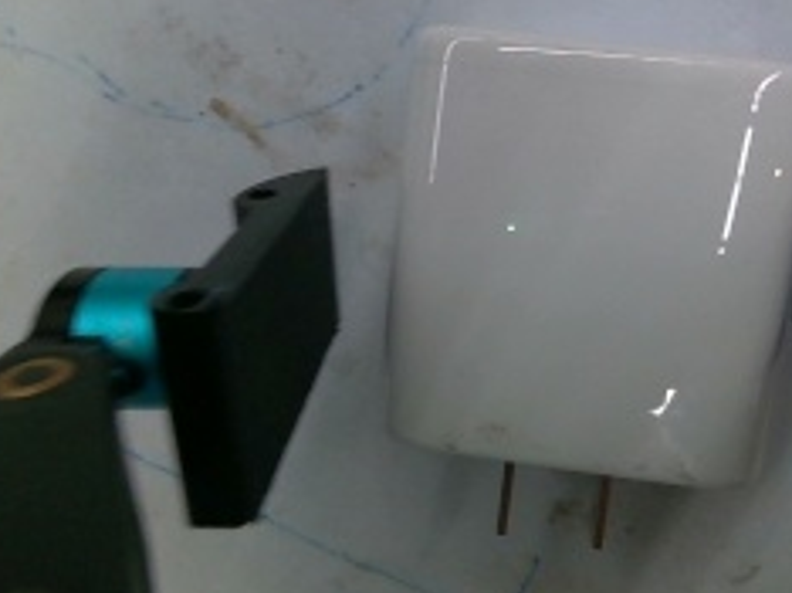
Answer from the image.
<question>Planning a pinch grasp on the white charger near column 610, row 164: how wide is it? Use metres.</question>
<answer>0.047 metres</answer>
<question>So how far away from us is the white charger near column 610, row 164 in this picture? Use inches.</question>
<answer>3.4 inches</answer>
